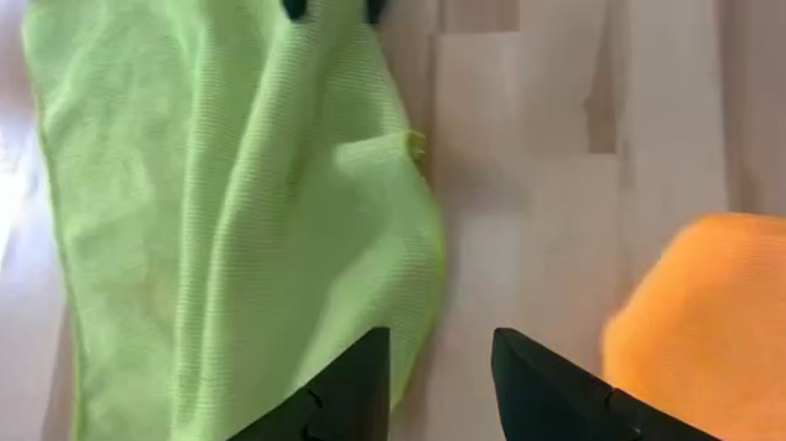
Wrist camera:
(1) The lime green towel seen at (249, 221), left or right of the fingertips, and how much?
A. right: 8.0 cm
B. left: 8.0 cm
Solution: B. left: 8.0 cm
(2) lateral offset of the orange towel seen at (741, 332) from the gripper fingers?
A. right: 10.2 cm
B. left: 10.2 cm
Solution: A. right: 10.2 cm
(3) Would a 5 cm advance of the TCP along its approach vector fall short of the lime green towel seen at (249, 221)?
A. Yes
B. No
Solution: A. Yes
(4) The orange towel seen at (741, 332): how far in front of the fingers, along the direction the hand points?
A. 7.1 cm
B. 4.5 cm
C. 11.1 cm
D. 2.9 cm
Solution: B. 4.5 cm
